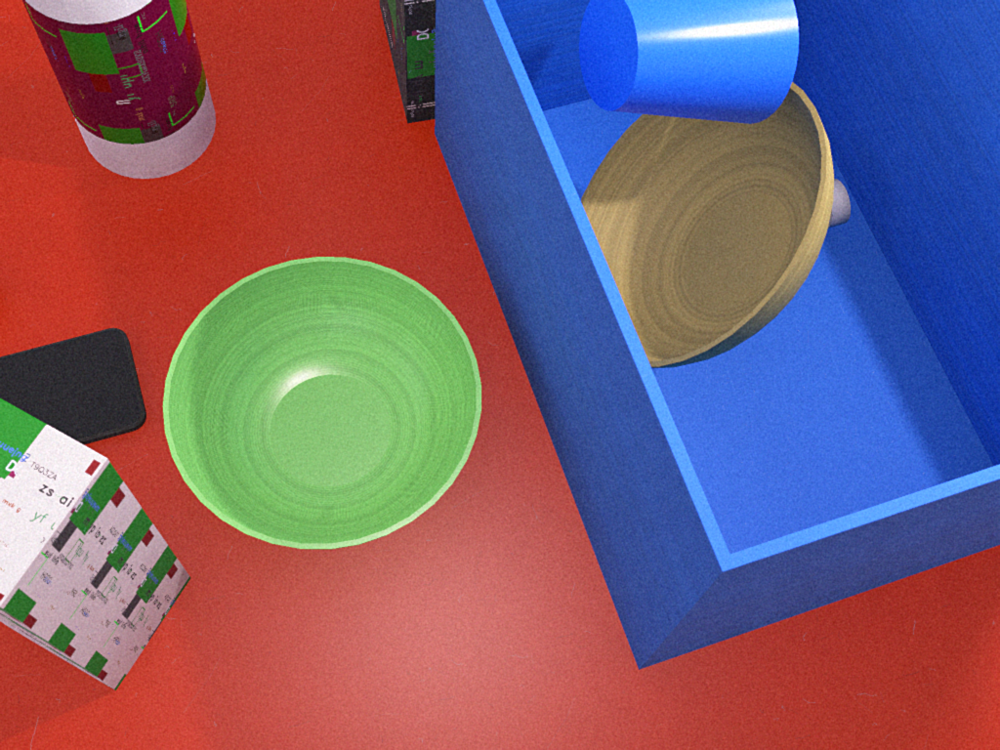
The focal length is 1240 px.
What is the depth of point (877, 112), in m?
0.780
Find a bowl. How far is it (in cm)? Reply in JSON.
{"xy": [712, 224], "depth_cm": 72.3}
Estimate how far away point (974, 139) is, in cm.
69.1
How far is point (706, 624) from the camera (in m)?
0.633
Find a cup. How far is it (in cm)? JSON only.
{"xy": [689, 57], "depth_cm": 60.9}
